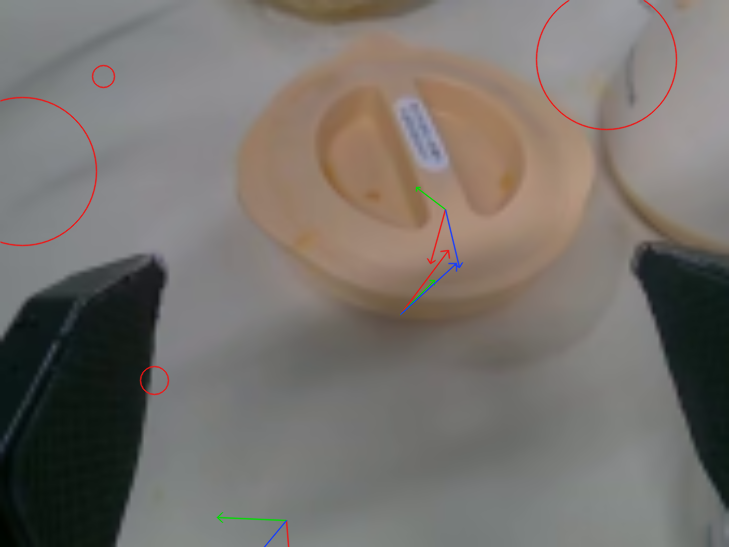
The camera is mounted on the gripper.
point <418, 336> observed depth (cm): 25
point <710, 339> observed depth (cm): 9
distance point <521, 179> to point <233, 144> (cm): 12
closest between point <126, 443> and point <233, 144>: point <126, 443>
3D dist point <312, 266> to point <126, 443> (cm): 17
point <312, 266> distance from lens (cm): 25
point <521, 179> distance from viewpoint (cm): 27
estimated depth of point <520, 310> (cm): 26
